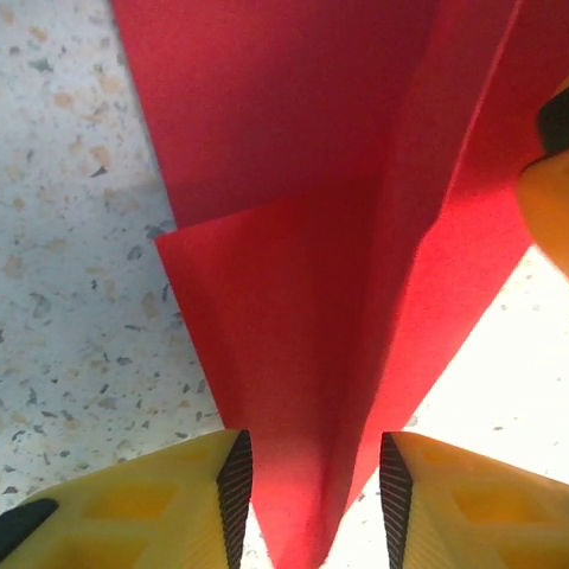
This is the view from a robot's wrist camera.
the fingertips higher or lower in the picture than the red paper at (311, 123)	lower
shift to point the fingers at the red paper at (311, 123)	0.1 centimeters to the left, 5.9 centimeters up
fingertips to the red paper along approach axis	3.2 centimeters
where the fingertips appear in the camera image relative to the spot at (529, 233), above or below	below
